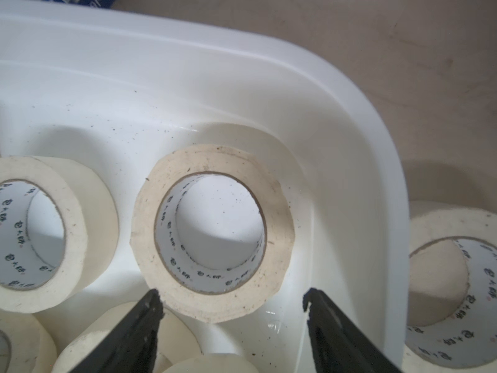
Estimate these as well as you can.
To keep the art tape roll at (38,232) in view, which half of the photo should you cover, the left or right? right
Would lifting the art tape roll straight up in the picture leave it on the right side of the image? no
